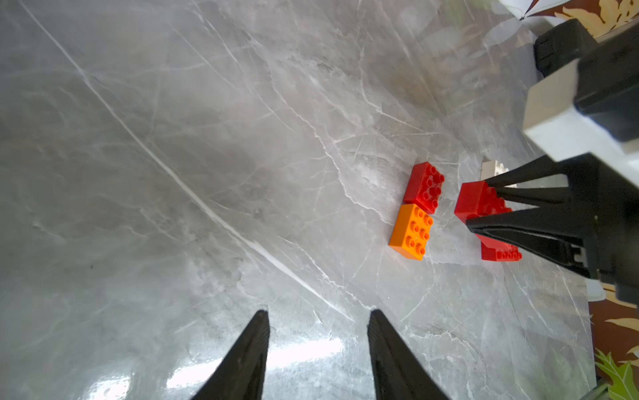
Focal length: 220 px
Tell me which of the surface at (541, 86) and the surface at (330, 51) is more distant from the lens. The surface at (330, 51).
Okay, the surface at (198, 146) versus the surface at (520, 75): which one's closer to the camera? The surface at (198, 146).
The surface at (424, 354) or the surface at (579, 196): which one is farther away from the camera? The surface at (424, 354).
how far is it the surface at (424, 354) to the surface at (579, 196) 20.5 cm.
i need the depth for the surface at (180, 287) 15.4 cm.
